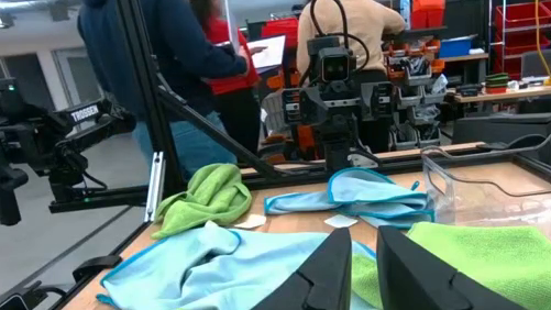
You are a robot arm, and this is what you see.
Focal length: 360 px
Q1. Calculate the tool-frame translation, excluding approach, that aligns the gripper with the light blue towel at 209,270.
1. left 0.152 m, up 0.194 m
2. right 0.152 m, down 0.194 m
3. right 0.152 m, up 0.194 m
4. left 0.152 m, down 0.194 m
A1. 4. left 0.152 m, down 0.194 m

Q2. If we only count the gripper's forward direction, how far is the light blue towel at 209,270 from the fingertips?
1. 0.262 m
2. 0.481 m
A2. 1. 0.262 m

